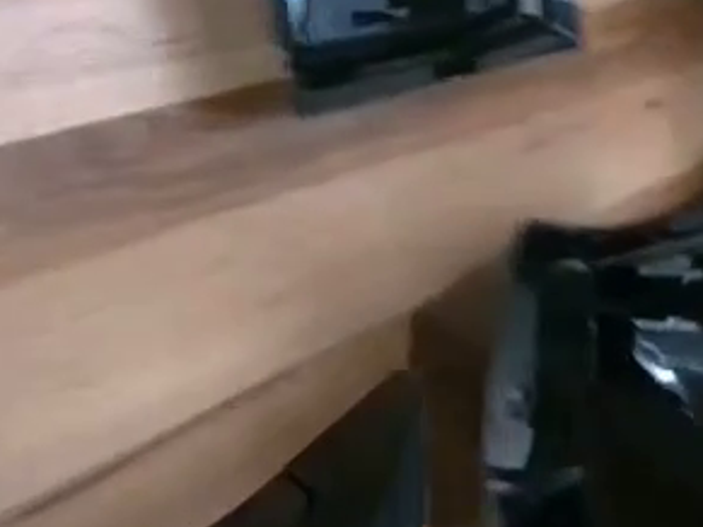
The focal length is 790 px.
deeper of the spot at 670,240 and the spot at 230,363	the spot at 670,240
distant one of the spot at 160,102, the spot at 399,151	the spot at 399,151
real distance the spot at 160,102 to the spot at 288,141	0.8 inches
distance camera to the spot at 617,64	6.8 inches
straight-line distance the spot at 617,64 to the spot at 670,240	1.8 inches
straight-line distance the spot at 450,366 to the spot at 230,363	1.9 inches
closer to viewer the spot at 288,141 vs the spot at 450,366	the spot at 288,141
